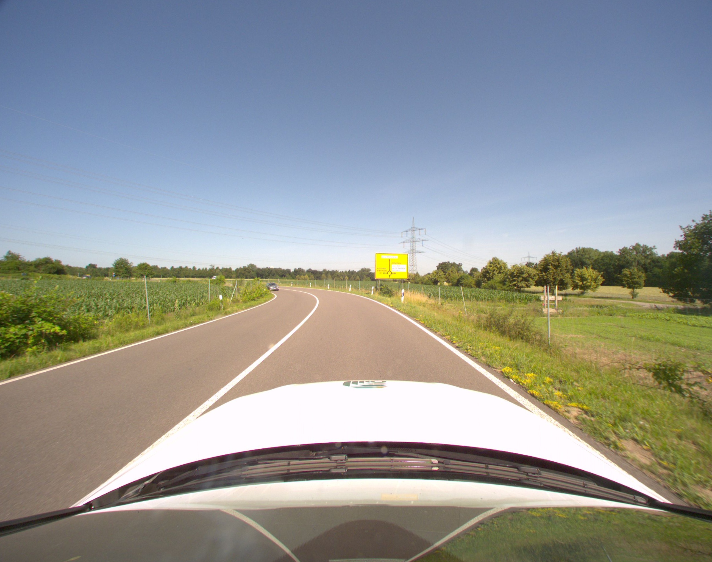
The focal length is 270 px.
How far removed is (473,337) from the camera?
23.2 feet

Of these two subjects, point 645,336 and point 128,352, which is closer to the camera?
point 128,352

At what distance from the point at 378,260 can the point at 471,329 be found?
18.8 meters

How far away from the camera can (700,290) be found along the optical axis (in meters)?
21.0

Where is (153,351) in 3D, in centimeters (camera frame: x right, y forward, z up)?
(-479, 616, -166)

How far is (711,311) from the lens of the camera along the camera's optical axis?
64.3ft

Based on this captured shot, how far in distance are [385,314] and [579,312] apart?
17350 millimetres

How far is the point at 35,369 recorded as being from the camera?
5086 millimetres

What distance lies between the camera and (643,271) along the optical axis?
133 ft

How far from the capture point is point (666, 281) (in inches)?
915

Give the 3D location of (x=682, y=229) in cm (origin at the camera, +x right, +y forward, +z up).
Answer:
(2575, 2133, 392)

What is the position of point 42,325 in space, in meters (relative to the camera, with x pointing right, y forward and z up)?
(-7.11, 5.94, -1.00)

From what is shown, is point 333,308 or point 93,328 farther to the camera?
point 333,308

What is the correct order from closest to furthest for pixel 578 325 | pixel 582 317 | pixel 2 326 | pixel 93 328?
pixel 2 326, pixel 93 328, pixel 578 325, pixel 582 317

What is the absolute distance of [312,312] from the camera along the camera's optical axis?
13.6 metres

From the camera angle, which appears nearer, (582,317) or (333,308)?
(333,308)

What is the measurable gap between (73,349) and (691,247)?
35665 mm

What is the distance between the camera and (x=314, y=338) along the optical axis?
23.9 ft

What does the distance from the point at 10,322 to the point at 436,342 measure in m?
9.72

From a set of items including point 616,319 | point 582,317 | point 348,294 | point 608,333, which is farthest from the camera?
point 348,294

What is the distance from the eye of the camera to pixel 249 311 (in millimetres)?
15529

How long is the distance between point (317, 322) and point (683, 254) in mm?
29696

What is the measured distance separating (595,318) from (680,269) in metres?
9.64
